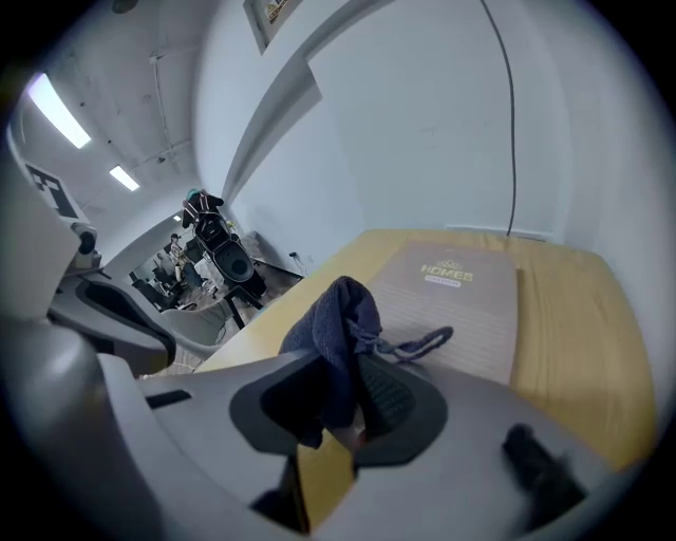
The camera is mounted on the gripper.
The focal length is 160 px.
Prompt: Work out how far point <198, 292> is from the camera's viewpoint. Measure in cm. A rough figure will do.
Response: 345 cm

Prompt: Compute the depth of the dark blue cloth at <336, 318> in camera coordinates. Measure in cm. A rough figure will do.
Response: 10 cm

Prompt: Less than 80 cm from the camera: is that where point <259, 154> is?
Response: no

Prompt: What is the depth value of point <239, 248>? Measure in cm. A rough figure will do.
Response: 156 cm

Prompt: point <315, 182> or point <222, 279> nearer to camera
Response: point <315, 182>

